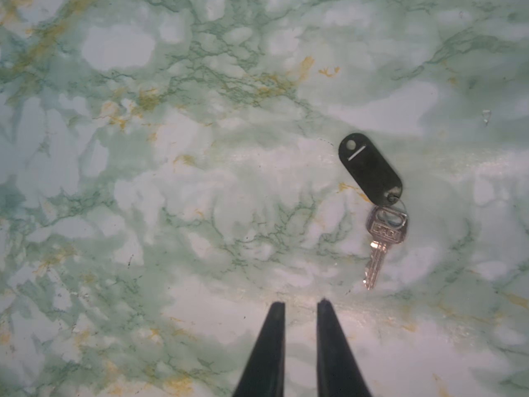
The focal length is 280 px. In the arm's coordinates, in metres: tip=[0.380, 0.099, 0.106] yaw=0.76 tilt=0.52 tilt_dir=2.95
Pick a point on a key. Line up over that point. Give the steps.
Key: at (380, 245)
Spot straight below the gripper: (296, 316)
Error right in the picture ≈ 0.025 m
Error up in the picture ≈ -0.006 m (measured parallel to the ground, though from here the point appears above the landing spot)
Picture right, in the arm's axes = (cos(yaw), sin(yaw)) = (cos(0.76), sin(0.76)) = (0.725, 0.689)
Picture up, in the arm's axes = (-sin(yaw), cos(yaw)) = (-0.689, 0.725)
Move = error right × picture right + error up × picture up = 0.025 × (0.725, 0.689) + (-0.006) × (-0.689, 0.725) = (0.022, 0.013) m
Target = tip + move = (0.380, 0.099) + (0.022, 0.013) = (0.402, 0.112) m
Length of the move = √(0.022² + 0.013²) = 0.026 m
Already lined up (within 0.02 m)? 0.026 ≥ 0.02, so no
